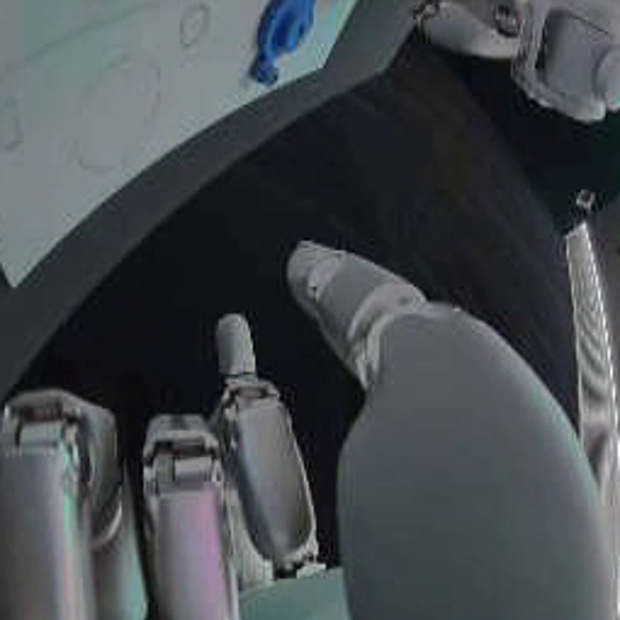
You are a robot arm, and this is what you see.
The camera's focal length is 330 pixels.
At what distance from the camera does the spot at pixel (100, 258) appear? I'd estimate 9.6 in.
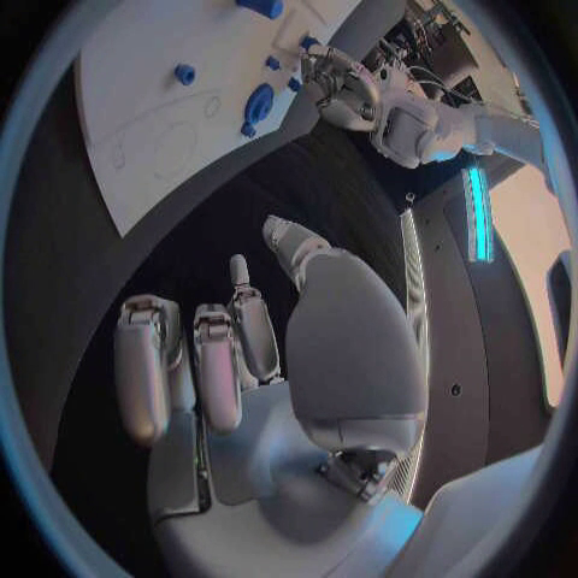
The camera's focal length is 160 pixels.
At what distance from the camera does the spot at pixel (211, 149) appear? I'd estimate 7.6 in.
